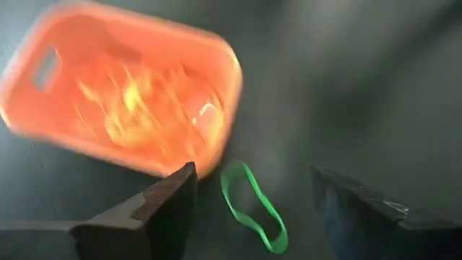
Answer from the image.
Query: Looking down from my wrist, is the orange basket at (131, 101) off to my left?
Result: yes
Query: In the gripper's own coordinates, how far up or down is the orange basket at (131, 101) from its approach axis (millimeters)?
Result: up: 13 millimeters
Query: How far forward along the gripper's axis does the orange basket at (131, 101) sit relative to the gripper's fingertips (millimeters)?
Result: approx. 97 millimeters
